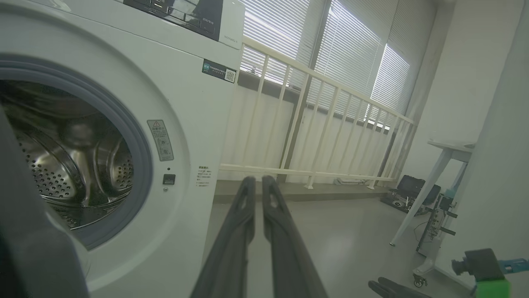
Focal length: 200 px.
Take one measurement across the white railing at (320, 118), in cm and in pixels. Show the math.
Real size ≈ 97.0 cm
Edge pixels: (307, 186), (329, 77)
Size in pixels = √((329 - 307)² + (186 - 77)²) = 111 px
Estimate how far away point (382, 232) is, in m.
1.507
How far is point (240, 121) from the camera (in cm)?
149.5
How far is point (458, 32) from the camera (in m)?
2.168
